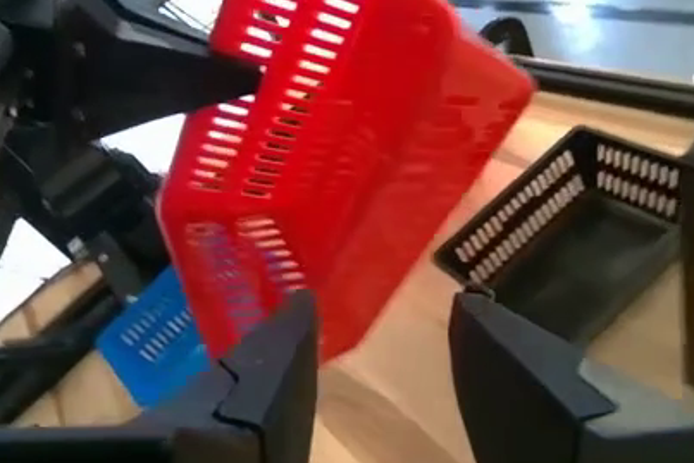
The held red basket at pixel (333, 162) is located 165mm from the end effector's fingertips.
